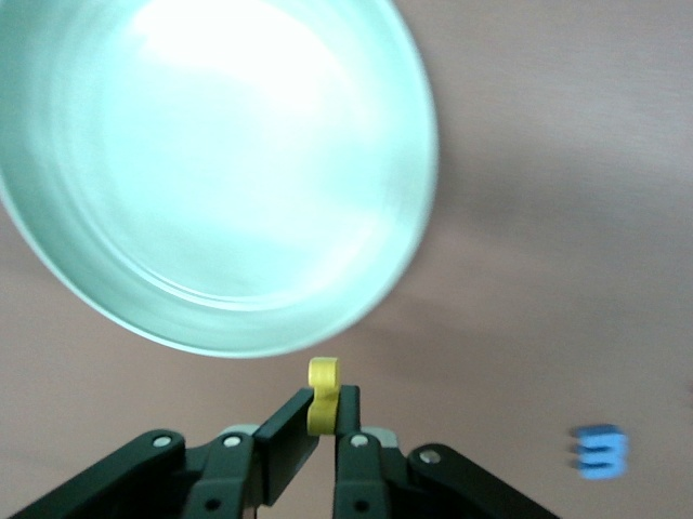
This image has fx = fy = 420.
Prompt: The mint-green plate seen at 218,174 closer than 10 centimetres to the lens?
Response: No.

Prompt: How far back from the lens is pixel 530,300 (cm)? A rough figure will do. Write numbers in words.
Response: Twenty-three centimetres.

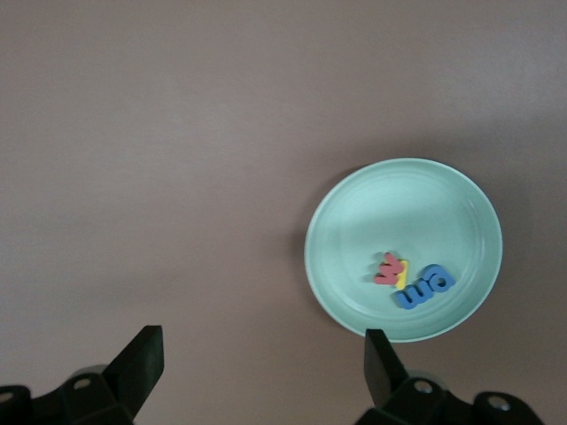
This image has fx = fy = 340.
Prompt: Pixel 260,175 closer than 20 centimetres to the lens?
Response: No.

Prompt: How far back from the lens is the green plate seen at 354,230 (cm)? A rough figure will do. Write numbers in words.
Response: Thirty-eight centimetres.

